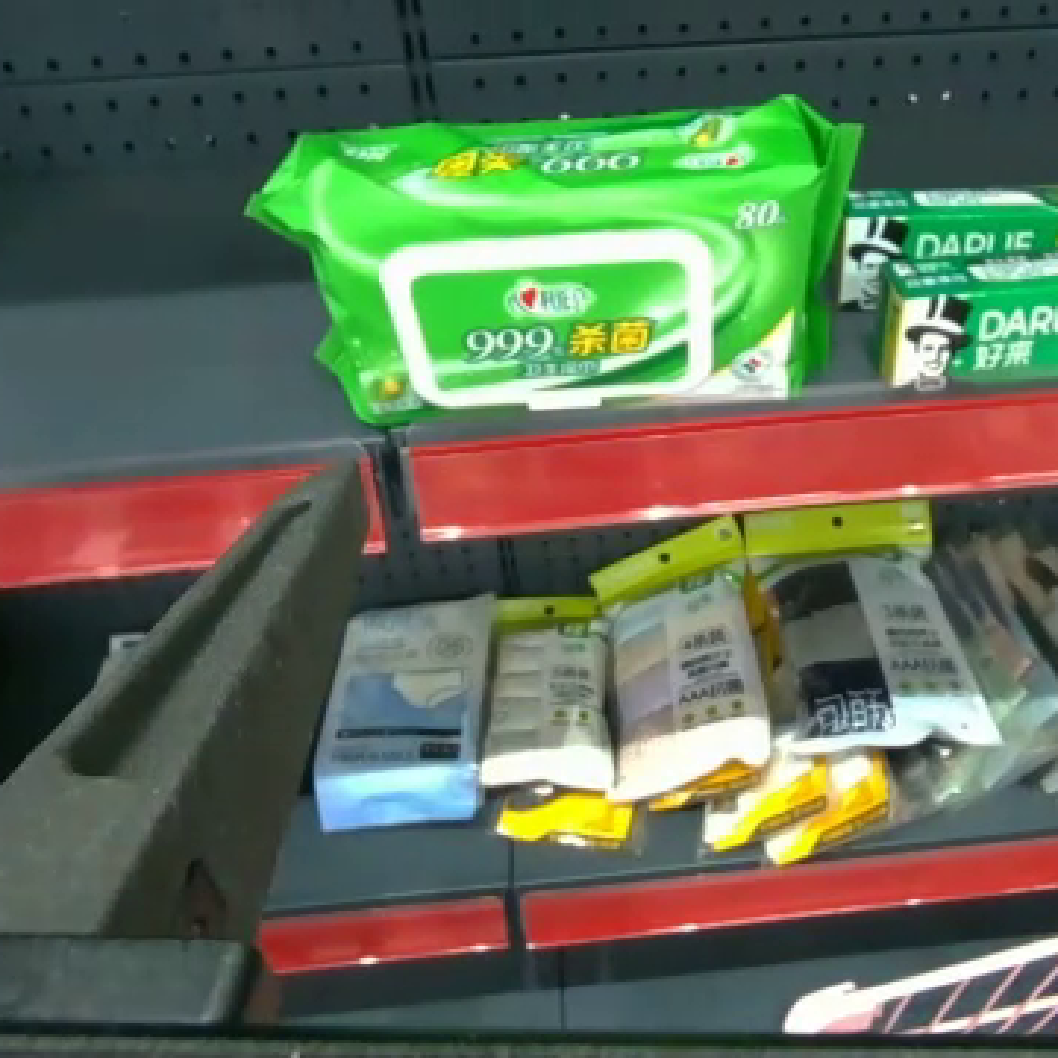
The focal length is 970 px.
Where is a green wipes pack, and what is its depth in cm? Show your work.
Pixel: (559, 265)
Edges: (318, 281), (837, 242)
Span in the image = sqrt((837 - 318)^2 + (281 - 242)^2) = 520 px
Real span ≈ 19.9 cm
Depth = focal length * real span / span in the image = 970 * 19.9 / 520 = 37.1 cm
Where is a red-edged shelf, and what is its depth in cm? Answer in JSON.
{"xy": [74, 530], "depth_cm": 40.5}
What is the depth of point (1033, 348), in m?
0.424
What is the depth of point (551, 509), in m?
0.429
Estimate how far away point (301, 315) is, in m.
0.475
